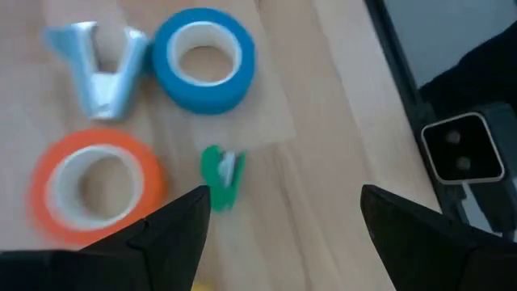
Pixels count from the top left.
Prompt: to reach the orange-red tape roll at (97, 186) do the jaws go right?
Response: nope

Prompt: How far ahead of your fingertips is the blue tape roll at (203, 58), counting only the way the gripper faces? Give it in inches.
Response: roughly 3.5 in

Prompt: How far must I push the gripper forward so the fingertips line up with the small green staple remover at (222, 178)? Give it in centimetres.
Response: roughly 3.7 cm

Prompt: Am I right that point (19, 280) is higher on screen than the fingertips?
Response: nope

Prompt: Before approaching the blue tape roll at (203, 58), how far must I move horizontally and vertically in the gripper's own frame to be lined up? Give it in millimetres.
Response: 48 mm left, then 52 mm up

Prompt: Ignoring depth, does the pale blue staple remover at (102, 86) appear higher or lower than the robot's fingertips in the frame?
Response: higher

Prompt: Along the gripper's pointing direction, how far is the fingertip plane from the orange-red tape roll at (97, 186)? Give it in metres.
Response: roughly 0.037 m

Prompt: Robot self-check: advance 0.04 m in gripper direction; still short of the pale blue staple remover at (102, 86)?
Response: yep

